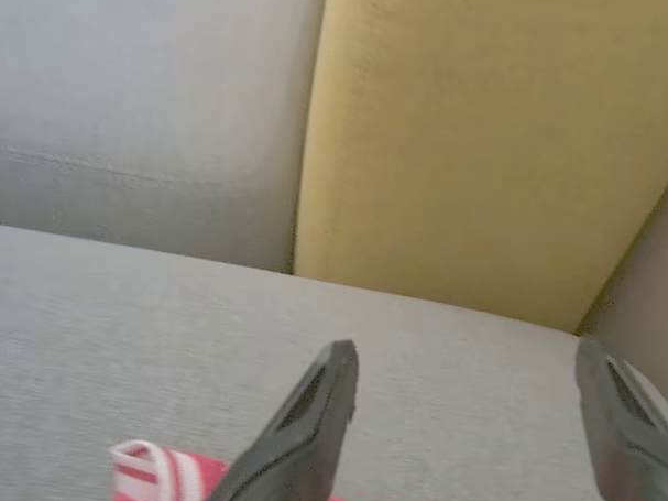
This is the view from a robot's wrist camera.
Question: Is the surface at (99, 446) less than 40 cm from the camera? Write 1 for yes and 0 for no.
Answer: 1

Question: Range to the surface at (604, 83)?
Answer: Somewhere near 38.5 cm.

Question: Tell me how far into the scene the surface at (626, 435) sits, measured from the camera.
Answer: Depth: 7.3 cm.

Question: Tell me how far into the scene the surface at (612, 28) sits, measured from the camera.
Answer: It's 36.5 cm away.

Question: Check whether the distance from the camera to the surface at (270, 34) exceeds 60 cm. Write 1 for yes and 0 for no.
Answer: 1

